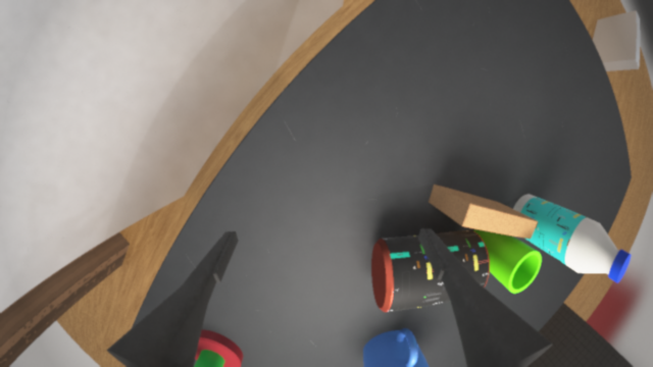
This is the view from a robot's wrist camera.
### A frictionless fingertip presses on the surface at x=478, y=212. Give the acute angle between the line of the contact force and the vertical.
About 1°.

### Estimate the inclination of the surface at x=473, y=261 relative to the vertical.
About 54°.

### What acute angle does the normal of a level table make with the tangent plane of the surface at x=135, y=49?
About 0°.

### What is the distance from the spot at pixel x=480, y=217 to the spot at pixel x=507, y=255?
About 6.8 centimetres.

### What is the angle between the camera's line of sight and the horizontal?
About 78°.

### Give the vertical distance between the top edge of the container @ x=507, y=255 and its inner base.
About 8.1 centimetres.

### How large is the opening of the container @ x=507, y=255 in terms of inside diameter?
About 4.0 centimetres.

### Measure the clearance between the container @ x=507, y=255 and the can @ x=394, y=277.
About 1.4 centimetres.

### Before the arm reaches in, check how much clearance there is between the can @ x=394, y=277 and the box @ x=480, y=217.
About 1.3 centimetres.

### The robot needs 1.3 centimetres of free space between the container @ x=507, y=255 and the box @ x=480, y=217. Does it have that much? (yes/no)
No.

